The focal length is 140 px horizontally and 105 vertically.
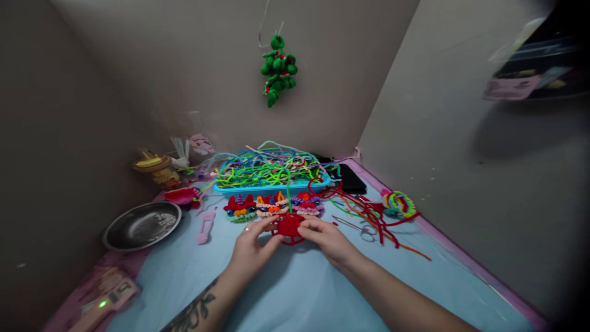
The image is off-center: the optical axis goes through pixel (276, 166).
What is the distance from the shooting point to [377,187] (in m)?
0.498

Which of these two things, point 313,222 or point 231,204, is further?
point 231,204

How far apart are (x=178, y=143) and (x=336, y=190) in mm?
604

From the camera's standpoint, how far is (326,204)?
43.5 cm

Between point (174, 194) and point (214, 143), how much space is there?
24.5cm

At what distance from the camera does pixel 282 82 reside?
362 millimetres

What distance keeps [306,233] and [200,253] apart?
24.4 centimetres

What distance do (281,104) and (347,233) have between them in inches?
22.85

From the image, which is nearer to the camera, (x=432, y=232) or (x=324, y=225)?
(x=324, y=225)

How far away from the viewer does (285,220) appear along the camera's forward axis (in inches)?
11.50

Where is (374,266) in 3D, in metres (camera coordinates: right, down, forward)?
(0.159, 0.216, 0.235)

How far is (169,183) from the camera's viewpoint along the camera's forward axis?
1.502 ft

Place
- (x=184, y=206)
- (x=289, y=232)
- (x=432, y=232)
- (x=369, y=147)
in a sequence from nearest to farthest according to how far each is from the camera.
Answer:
(x=289, y=232)
(x=432, y=232)
(x=184, y=206)
(x=369, y=147)

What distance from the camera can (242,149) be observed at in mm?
529

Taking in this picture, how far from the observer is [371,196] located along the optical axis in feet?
1.506

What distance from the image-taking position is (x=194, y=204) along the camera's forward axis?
44.0 cm

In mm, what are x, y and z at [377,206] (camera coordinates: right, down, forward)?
(301, 159, 430)

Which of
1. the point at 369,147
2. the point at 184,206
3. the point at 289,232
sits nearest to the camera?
the point at 289,232

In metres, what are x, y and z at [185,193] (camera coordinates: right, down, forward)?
(-0.262, 0.105, 0.419)

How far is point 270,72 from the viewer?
0.355 metres

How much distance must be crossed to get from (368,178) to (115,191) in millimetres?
904

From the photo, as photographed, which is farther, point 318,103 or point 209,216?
point 318,103

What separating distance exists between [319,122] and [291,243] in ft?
1.793
